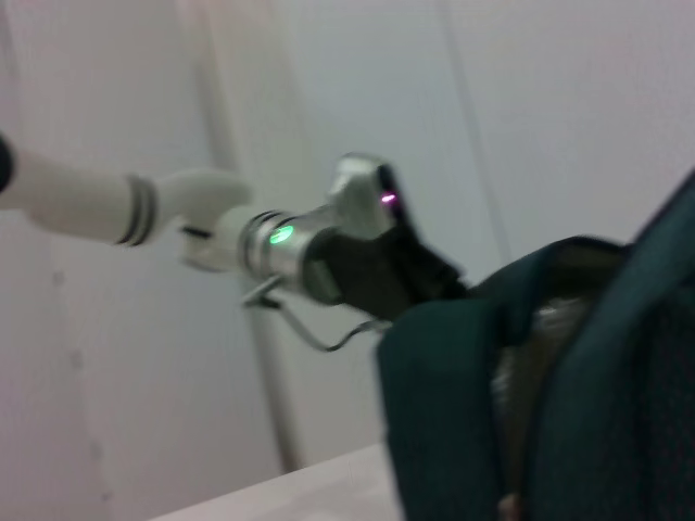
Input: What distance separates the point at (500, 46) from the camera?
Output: around 0.752m
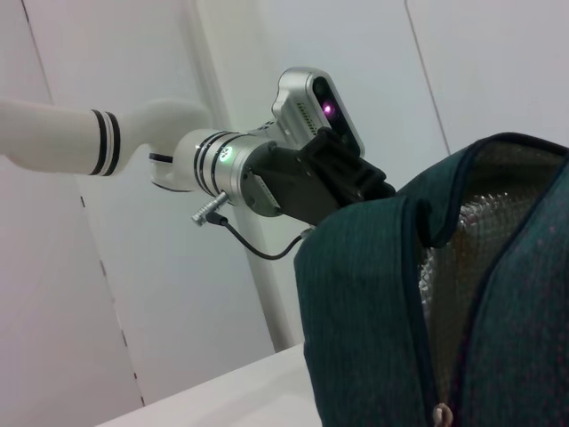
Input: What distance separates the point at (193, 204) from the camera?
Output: around 1.363m
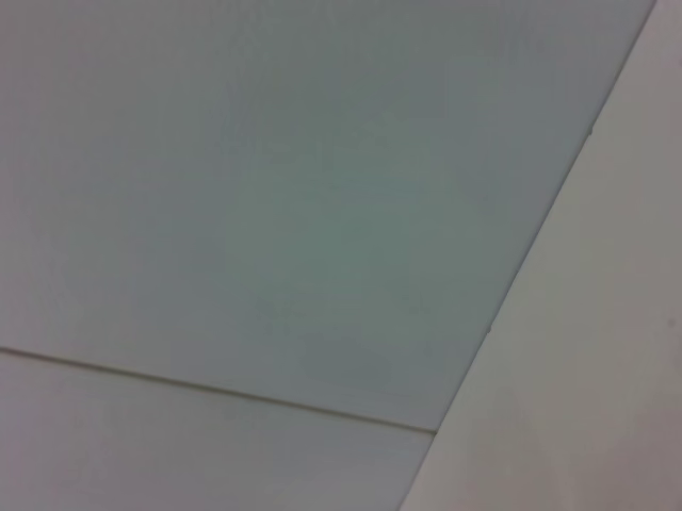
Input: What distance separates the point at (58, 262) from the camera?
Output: around 0.380m
